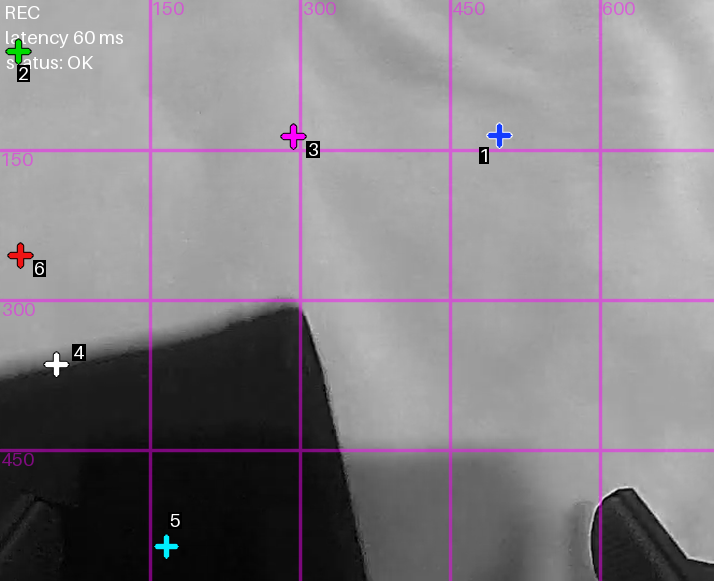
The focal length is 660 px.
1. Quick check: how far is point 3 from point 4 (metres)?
They're about 0.083 m apart.
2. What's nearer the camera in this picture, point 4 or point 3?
point 4
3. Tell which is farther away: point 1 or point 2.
Point 2 is deeper.
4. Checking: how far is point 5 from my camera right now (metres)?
Roughly 0.128 m from the viewpoint.
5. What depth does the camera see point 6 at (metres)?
It's about 0.160 m away.
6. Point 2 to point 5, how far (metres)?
I get 0.169 m.
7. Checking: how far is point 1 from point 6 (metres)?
That's roughly 0.129 m.
